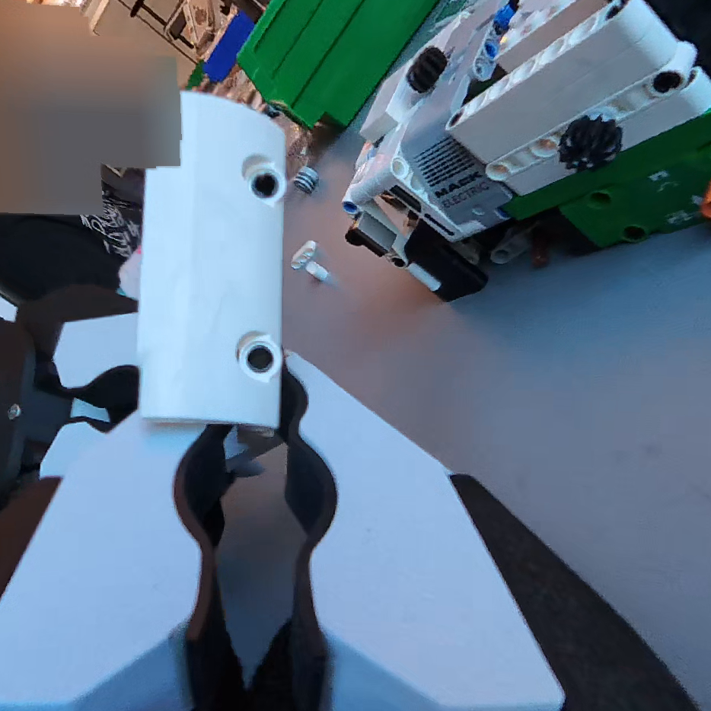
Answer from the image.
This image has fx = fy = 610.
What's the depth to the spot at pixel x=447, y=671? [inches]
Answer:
around 2.6in
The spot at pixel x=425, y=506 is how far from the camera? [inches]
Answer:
around 3.6in
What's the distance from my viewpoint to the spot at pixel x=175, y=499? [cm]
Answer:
around 8.6cm
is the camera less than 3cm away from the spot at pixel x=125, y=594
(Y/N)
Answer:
N
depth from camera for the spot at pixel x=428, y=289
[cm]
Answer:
around 28.5cm
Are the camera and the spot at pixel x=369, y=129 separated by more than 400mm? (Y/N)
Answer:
N
